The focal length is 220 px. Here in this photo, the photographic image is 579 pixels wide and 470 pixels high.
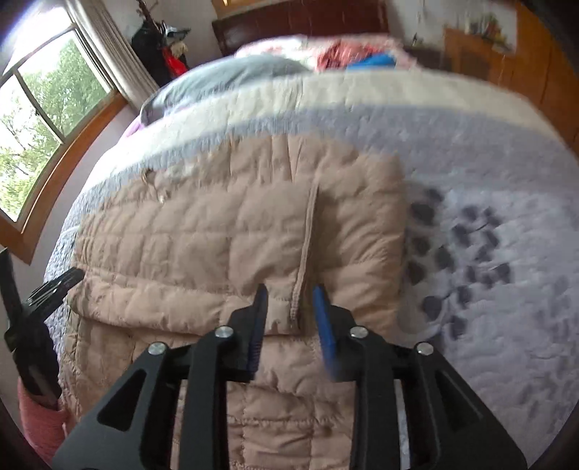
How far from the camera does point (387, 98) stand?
10.84 inches

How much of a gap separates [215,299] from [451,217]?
215 mm

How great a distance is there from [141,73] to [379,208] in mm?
1993

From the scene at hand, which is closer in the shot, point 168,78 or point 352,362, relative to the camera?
point 352,362

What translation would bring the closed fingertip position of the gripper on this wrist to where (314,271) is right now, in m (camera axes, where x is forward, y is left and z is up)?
(0.021, -0.015, 0.013)

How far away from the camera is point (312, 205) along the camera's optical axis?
159 mm

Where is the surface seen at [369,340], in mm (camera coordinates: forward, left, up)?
(72, -29, -38)

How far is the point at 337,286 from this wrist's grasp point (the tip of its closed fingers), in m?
0.031

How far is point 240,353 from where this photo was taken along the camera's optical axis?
7.0 cm

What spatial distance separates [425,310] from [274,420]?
13.6cm

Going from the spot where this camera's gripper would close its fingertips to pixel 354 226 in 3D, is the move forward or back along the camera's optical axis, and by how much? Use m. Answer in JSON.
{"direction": "forward", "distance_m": 0.024}

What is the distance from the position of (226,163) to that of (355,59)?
1.226 m

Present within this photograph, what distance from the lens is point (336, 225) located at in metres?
0.158

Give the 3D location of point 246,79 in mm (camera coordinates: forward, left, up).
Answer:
(610, 151, 537)

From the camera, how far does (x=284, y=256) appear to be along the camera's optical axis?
0.150m

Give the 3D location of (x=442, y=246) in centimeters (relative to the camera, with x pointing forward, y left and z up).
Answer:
(15.9, -13.0, -0.8)

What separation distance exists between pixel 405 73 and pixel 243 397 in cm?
55.6

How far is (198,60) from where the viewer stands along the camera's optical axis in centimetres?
162.5

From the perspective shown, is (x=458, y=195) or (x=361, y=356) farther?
(x=458, y=195)

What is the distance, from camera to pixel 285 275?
0.482ft

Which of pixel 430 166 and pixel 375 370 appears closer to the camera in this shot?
pixel 375 370

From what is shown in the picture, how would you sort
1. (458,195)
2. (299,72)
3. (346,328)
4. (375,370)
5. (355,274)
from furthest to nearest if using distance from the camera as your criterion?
(299,72) → (458,195) → (355,274) → (346,328) → (375,370)

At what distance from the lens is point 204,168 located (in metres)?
0.264

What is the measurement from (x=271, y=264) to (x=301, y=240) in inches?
1.03

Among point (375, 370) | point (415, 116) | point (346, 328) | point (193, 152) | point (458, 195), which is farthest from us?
point (193, 152)

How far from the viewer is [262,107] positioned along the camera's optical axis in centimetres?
33.8

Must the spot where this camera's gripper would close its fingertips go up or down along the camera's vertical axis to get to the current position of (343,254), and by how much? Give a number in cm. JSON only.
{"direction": "up", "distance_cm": 2.5}
